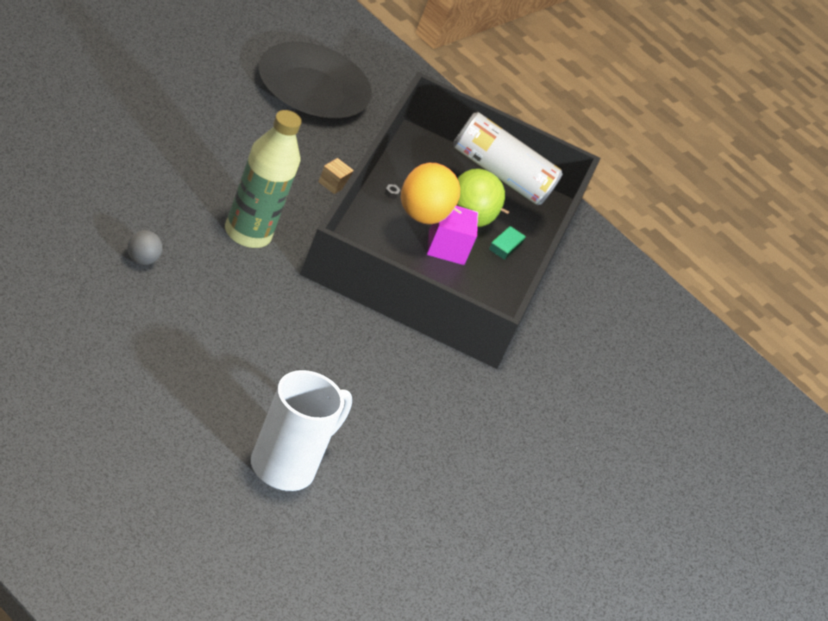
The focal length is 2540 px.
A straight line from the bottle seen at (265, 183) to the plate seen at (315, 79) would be 38 centimeters long.
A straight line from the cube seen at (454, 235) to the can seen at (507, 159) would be 13 centimeters long.
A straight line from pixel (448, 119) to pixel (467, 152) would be 13 centimeters long.
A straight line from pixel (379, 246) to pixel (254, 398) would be 34 centimeters long.
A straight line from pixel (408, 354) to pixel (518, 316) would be 14 centimeters long.
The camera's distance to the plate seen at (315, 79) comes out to 330 centimeters.
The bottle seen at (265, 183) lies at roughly 296 centimeters from the camera.
